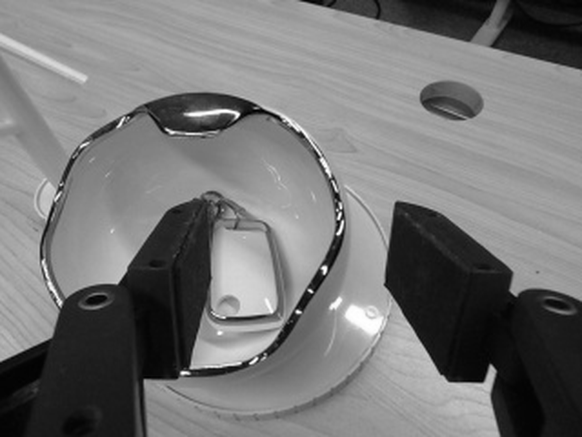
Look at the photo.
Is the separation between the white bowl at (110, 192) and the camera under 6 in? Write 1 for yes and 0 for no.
0
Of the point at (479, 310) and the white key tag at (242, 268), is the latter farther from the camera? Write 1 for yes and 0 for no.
1
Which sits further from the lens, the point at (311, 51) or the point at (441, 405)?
The point at (311, 51).
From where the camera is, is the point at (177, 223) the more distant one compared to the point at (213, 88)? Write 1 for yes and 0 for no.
0
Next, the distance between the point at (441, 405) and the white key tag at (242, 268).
4.9 in.
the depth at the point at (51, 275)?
6.2 in.
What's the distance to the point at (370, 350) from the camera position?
8.2 in.
